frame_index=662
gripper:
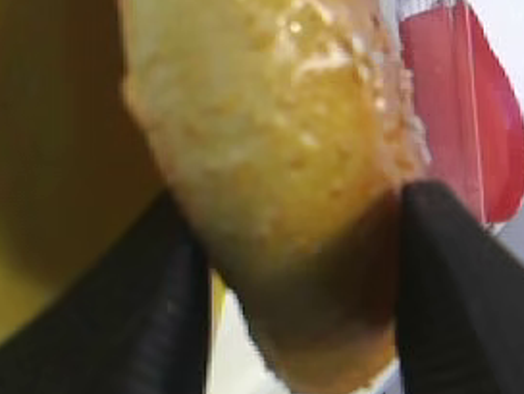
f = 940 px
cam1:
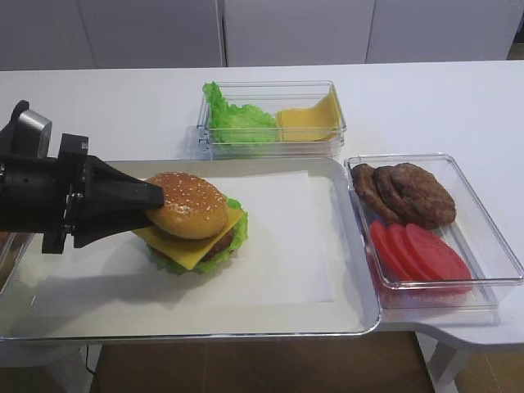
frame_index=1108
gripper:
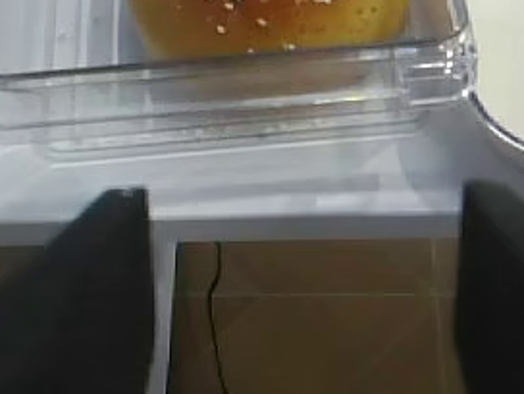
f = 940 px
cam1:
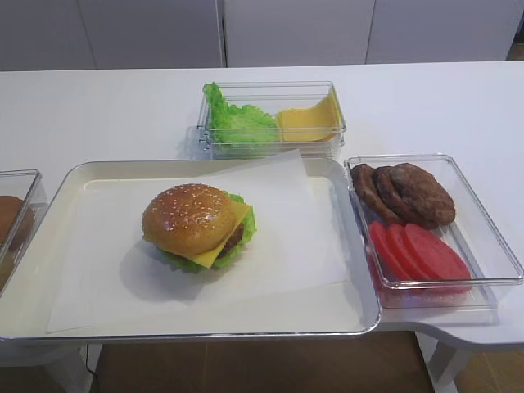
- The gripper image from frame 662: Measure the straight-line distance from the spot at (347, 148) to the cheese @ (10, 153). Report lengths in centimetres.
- roughly 4.3 cm
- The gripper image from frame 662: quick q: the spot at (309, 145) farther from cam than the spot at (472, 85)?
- no
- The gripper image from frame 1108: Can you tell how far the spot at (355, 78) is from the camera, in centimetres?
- Approximately 25.4 cm.
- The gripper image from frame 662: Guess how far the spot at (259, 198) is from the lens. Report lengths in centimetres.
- Estimated at 10.4 cm.
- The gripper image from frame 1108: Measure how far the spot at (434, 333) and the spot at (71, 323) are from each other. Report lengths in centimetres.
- Close to 102.9 cm.
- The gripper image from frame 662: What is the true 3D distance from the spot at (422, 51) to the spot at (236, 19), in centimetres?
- Close to 23.4 cm.
